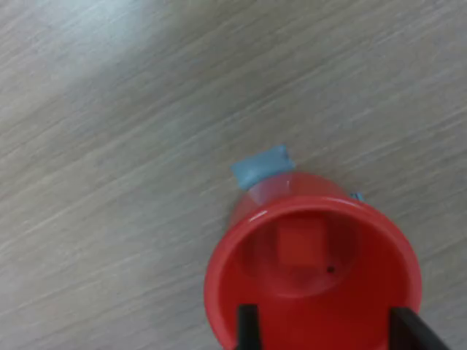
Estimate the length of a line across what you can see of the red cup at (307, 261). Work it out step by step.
Physical span ~ 8.9 cm
Edge pixels: (209, 261), (417, 261)
Span in the image = 417 - 209 = 208 px
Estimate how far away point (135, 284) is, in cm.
28.1
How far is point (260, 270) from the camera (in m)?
0.27
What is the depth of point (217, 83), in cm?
24.7
